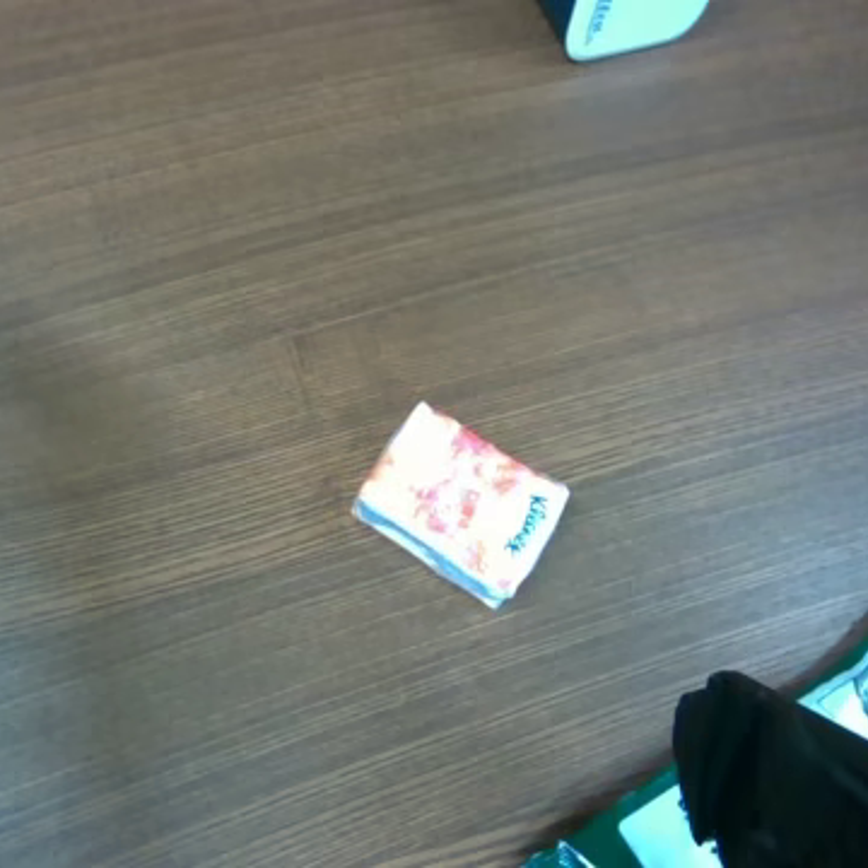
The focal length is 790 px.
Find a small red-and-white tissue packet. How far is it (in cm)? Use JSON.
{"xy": [454, 497], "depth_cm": 31.6}
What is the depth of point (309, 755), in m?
0.30
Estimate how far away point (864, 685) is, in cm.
30.8
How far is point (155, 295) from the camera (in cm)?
36.9
